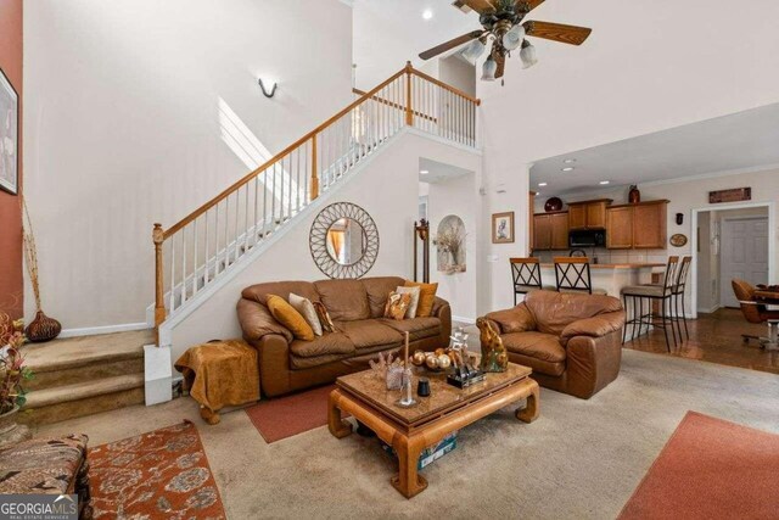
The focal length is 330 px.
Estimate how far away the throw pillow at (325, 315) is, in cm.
338.3
